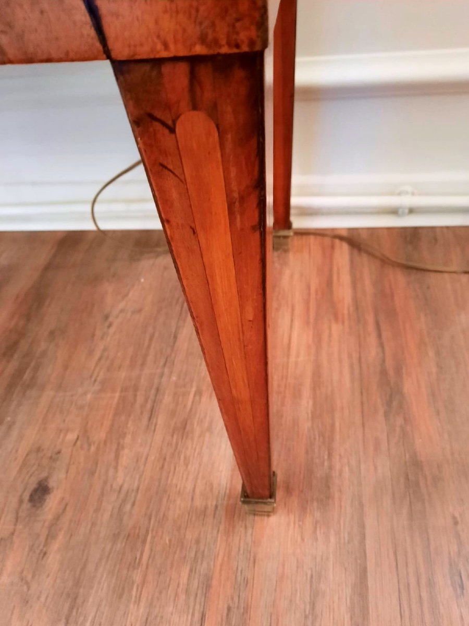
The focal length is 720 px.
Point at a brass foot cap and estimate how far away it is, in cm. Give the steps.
Location: (260, 503)
Edge pixels: (246, 509), (276, 491)
Apparent size = sqrt((276 - 246)**2 + (509 - 491)**2) = 35 px
Physical size ~ 4.5 cm
Distance from the camera = focal length * physical size / apparent size = 720 * 4.5 / 35 = 92.6 cm
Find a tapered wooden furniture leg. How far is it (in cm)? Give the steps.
Location: (216, 221)
Edge pixels: (184, 59), (262, 497)
Apparent size = sqrt((262 - 184)**2 + (497 - 59)**2) = 445 px
Physical size ~ 33.9 cm
Distance from the camera = focal length * physical size / apparent size = 720 * 33.9 / 445 = 54.8 cm
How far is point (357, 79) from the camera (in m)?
1.105
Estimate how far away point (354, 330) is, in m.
1.117
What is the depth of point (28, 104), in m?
1.244
